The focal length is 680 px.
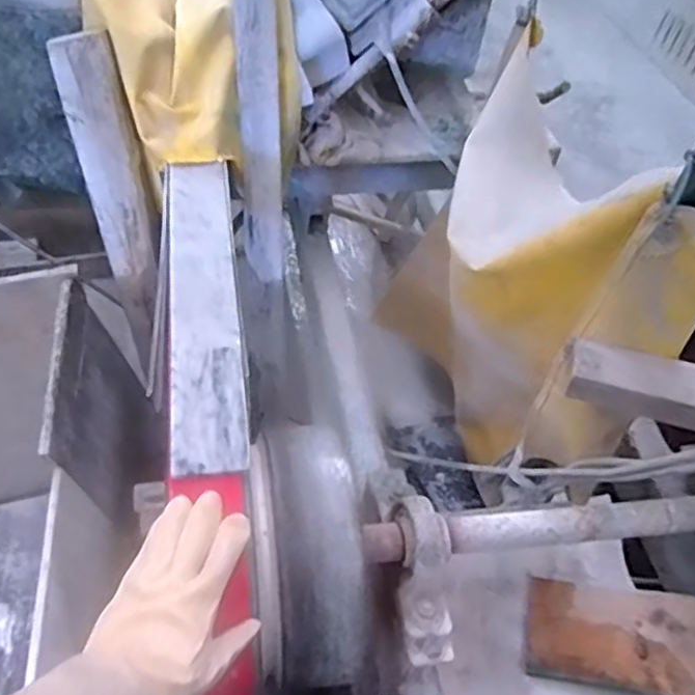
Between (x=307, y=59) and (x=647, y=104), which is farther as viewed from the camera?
(x=647, y=104)

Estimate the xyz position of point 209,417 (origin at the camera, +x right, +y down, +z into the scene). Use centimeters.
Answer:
(-13.8, 6.9, 67.4)

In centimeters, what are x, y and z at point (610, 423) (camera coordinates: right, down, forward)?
(31.7, 9.1, 87.4)

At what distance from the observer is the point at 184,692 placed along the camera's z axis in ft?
1.677

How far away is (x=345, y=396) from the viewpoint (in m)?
1.060

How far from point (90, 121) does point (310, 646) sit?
28.24 inches

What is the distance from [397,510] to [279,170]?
523 millimetres

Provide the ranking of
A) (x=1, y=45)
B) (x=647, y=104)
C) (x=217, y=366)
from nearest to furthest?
(x=217, y=366) → (x=1, y=45) → (x=647, y=104)

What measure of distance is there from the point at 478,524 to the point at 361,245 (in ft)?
4.416

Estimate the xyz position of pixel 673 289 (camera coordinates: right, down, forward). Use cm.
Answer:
(32.9, -6.0, 72.9)

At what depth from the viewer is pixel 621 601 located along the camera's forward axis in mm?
941

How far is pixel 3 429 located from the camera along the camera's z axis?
4.072ft

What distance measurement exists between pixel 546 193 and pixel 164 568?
29.82 inches

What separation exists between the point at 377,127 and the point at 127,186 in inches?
16.72

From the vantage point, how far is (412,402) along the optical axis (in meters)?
1.617

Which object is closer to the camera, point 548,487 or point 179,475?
point 179,475

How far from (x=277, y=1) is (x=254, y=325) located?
0.483 metres

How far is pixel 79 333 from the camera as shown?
98.3 centimetres

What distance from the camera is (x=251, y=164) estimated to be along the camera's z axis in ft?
3.247

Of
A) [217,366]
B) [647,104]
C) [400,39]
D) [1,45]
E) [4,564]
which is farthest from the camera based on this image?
[647,104]

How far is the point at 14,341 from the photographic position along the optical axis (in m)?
1.085

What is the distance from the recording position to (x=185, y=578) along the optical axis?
1.870 ft
